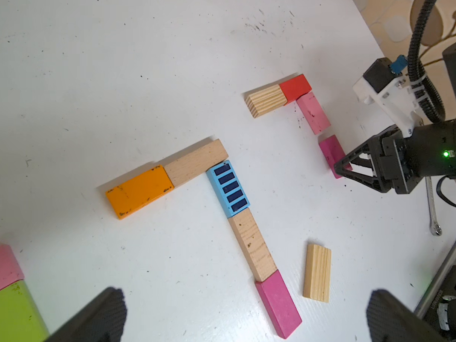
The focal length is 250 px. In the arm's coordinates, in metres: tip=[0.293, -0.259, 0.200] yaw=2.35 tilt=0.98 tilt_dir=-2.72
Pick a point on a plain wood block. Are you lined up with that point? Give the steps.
Plain wood block: at (264, 101)
Spot straight below the gripper: (163, 288)
Gap right in the image ≈ 0.106 m
Gap up in the image ≈ 0.221 m
Image right, in the arm's axes = (cos(yaw), sin(yaw)) = (cos(2.35), sin(2.35)) = (-0.703, 0.711)
Image up, in the arm's axes = (-sin(yaw), cos(yaw)) = (-0.711, -0.703)
Move = gap right × image right + gap up × image up = 0.106 × (-0.703, 0.711) + 0.221 × (-0.711, -0.703) = (-0.232, -0.080) m
New position = tip + move = (0.293, -0.259) + (-0.232, -0.080) = (0.061, -0.339) m
Length of the move = √((-0.232)² + (-0.080)²) = 0.245 m
Lined up (within 0.02 m)? 0.245 ≥ 0.02, so no
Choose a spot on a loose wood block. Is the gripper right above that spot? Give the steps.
Loose wood block: at (317, 273)
Spot straight below the gripper: (163, 288)
Gap right in the image ≈ 0.184 m
Gap up in the image ≈ 0.013 m
Image right, in the arm's axes = (cos(yaw), sin(yaw)) = (cos(2.35), sin(2.35)) = (-0.703, 0.711)
Image up, in the arm's axes = (-sin(yaw), cos(yaw)) = (-0.711, -0.703)
Move = gap right × image right + gap up × image up = 0.184 × (-0.703, 0.711) + 0.013 × (-0.711, -0.703) = (-0.139, 0.122) m
New position = tip + move = (0.293, -0.259) + (-0.139, 0.122) = (0.154, -0.137) m
Length of the move = √((-0.139)² + 0.122²) = 0.185 m
Lined up (within 0.02 m)? 0.185 ≥ 0.02, so no
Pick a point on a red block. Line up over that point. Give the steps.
Red block: at (295, 88)
Spot straight below the gripper: (163, 288)
Gap right in the image ≈ 0.160 m
Gap up in the image ≈ 0.260 m
Image right, in the arm's axes = (cos(yaw), sin(yaw)) = (cos(2.35), sin(2.35)) = (-0.703, 0.711)
Image up, in the arm's axes = (-sin(yaw), cos(yaw)) = (-0.711, -0.703)
Move = gap right × image right + gap up × image up = 0.160 × (-0.703, 0.711) + 0.260 × (-0.711, -0.703) = (-0.297, -0.069) m
New position = tip + move = (0.293, -0.259) + (-0.297, -0.069) = (-0.004, -0.328) m
Length of the move = √((-0.297)² + (-0.069)²) = 0.305 m
Lined up before the move (within 0.02 m)? 0.305 ≥ 0.02, so no
